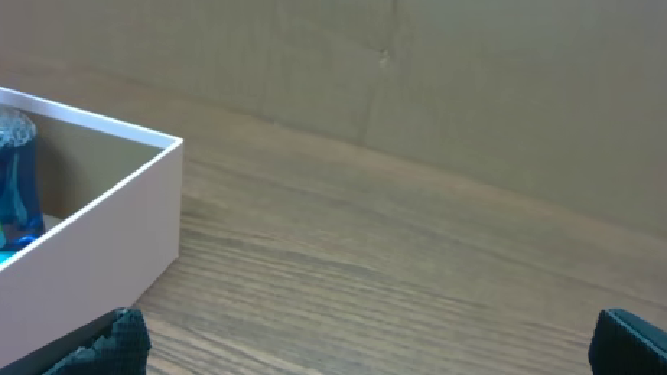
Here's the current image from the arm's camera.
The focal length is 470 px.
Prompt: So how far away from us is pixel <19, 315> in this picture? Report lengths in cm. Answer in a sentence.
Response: The camera sees pixel <19, 315> at a depth of 22.2 centimetres.

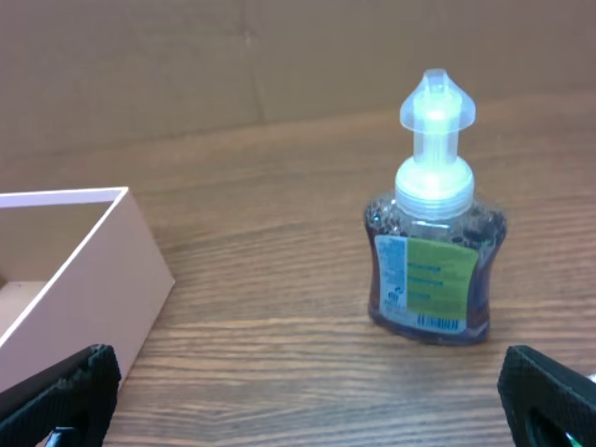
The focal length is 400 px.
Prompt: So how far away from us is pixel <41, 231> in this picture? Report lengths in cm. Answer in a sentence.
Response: The camera sees pixel <41, 231> at a depth of 35.0 centimetres.

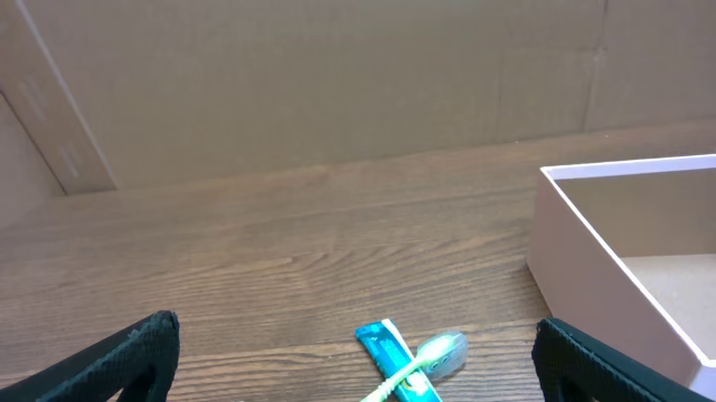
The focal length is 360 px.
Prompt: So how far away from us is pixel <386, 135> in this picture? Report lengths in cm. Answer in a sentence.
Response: The camera sees pixel <386, 135> at a depth of 59.8 centimetres.

